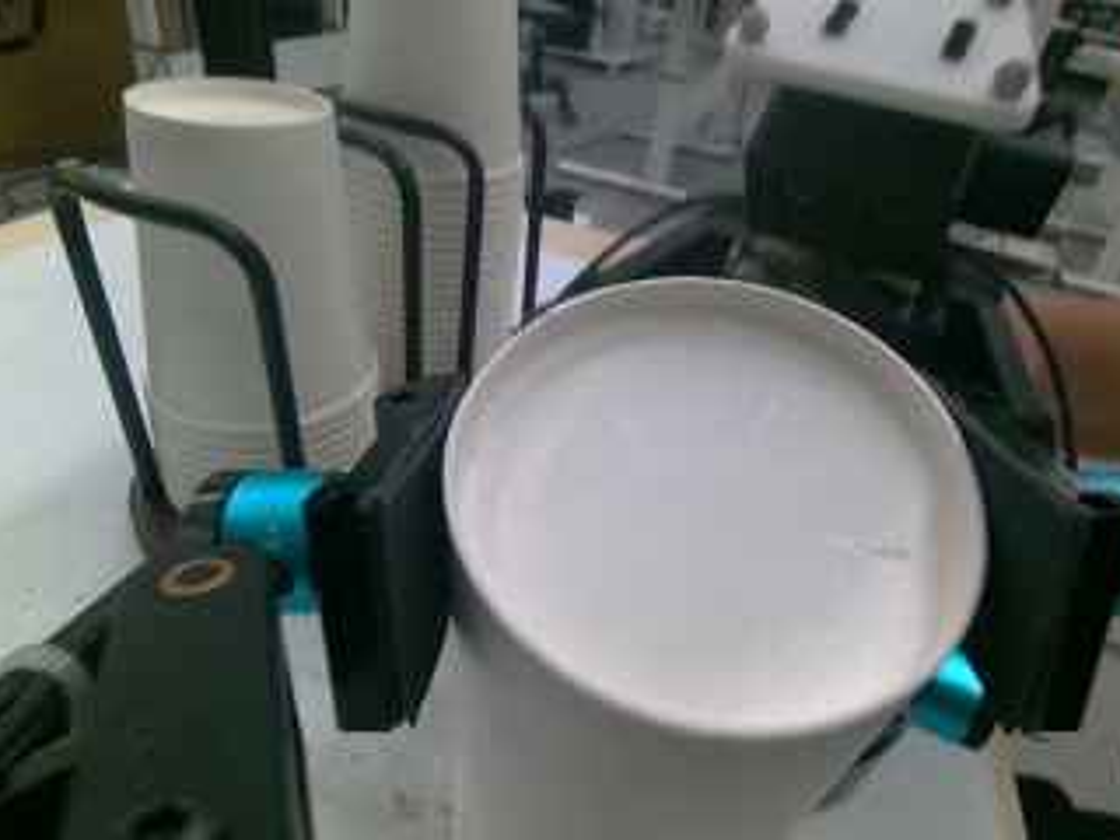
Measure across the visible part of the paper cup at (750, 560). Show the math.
True size ~ 5.2 cm
Endpoints: (460, 560), (981, 560)
Size in pixels = 981 - 460 = 521 px
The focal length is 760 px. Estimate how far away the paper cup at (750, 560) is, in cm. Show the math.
Distance = focal length * true size / size in pixels = 760 * 5.2 / 521 = 7.6 cm
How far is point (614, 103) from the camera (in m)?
3.626
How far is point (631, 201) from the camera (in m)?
2.576
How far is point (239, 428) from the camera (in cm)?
23.4
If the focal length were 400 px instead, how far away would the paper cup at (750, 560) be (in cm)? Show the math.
Distance = focal length * true size / size in pixels = 400 * 5.2 / 521 = 4.0 cm
